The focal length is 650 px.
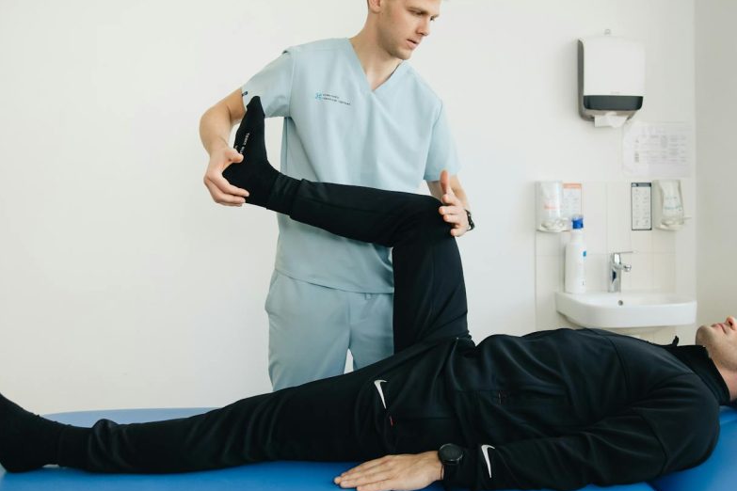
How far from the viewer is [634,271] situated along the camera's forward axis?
2565 millimetres

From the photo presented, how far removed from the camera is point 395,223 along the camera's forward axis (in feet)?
5.18

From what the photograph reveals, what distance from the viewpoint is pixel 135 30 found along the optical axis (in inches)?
93.9

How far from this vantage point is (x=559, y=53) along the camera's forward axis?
253 centimetres

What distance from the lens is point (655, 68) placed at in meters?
2.57

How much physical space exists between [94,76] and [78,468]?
1.53m

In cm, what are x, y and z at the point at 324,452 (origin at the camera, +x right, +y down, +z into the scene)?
(-9, 43, 136)

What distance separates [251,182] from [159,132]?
3.37ft

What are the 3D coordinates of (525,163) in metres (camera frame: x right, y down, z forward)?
(0.62, -0.33, 2.53)

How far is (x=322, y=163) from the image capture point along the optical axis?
1682 mm

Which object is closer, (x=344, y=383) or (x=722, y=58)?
(x=344, y=383)

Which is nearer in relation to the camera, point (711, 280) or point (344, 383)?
point (344, 383)

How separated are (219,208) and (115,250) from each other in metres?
0.40

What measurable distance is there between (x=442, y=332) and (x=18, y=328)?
1.67 meters

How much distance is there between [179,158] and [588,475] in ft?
5.91

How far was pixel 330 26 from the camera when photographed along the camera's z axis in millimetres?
2420

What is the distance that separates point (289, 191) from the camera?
1534mm

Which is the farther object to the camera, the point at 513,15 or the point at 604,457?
the point at 513,15

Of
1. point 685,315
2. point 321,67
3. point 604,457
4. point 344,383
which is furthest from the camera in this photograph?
point 685,315

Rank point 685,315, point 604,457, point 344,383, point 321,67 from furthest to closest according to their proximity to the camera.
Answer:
1. point 685,315
2. point 321,67
3. point 344,383
4. point 604,457

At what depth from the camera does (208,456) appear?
133 cm

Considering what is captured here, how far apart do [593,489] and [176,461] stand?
0.82 metres

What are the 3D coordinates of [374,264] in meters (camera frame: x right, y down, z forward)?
(0.02, 0.05, 1.68)
